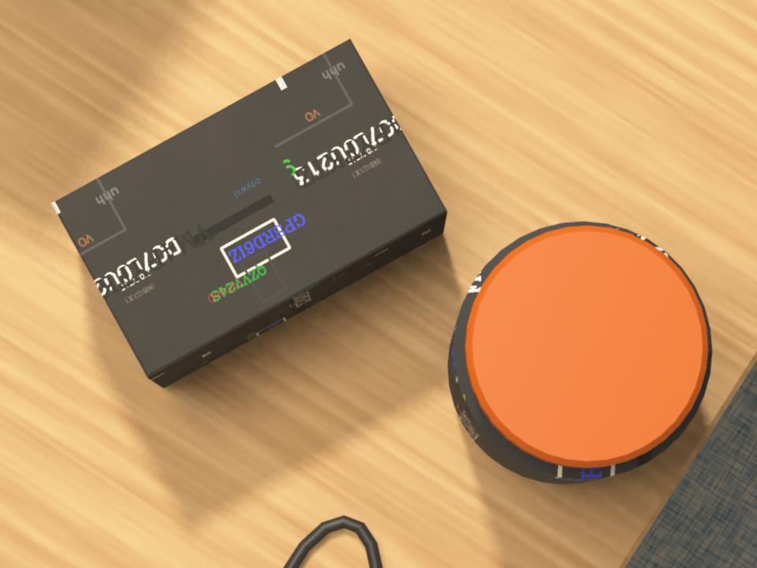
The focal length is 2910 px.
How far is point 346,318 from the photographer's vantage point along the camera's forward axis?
1.049 meters

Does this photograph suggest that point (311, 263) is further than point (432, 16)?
No

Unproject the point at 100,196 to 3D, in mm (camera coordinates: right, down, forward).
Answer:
(-93, -29, 980)

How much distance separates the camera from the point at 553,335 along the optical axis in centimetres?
92.1

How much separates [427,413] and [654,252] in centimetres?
15.1

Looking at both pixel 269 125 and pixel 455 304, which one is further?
pixel 455 304

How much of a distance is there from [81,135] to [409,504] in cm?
17.8

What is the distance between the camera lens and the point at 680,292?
3.026 ft

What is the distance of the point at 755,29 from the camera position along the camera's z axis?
3.468 feet

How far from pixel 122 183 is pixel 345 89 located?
0.267 feet

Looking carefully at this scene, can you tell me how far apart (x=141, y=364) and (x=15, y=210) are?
0.351 ft

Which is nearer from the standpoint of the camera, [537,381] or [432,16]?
[537,381]

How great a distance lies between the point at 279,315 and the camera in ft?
3.335

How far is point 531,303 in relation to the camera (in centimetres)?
92.2

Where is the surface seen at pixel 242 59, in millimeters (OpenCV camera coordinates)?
(-49, -81, 1057)

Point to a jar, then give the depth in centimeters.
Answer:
(579, 353), 92.1 centimeters

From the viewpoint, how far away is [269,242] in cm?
97.8

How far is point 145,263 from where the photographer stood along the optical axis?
0.978m
